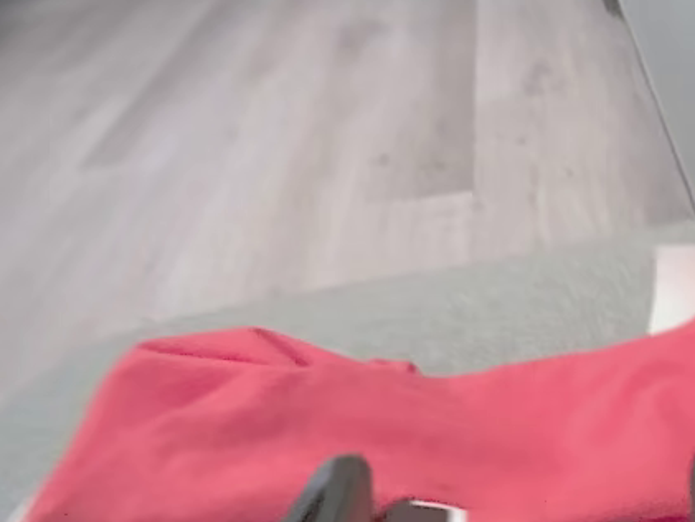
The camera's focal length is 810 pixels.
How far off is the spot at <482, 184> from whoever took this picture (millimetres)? 1185
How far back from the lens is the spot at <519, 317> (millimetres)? 297
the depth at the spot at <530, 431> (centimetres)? 20.5
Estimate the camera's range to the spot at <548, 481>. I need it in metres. 0.185
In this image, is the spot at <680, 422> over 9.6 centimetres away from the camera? yes
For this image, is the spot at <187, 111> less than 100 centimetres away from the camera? no
